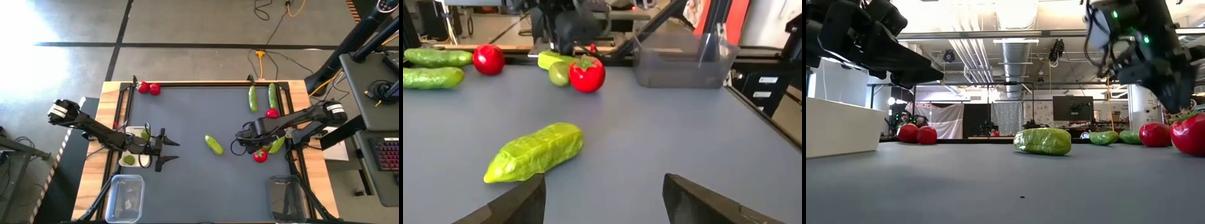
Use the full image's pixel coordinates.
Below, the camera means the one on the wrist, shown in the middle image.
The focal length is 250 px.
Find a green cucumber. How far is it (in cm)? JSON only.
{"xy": [539, 152], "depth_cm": 28.0}
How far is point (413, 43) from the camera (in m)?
1.339
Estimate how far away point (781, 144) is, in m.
0.368
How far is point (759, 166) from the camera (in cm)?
32.8
